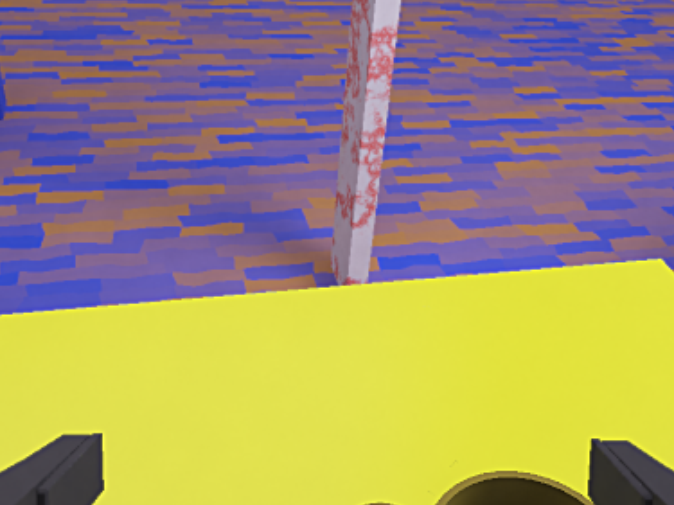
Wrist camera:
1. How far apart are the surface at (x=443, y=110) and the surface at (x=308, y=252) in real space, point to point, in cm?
Straight line: 94.7 cm.
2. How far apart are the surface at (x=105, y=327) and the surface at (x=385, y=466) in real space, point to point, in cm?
Straight line: 20.3 cm.
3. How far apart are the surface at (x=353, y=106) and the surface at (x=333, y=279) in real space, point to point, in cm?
Straight line: 43.5 cm.
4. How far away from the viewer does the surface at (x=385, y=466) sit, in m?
Somewhere near 0.433 m.
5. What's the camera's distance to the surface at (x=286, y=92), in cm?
About 263.0 cm.
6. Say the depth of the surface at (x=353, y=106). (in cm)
About 155.7 cm from the camera.
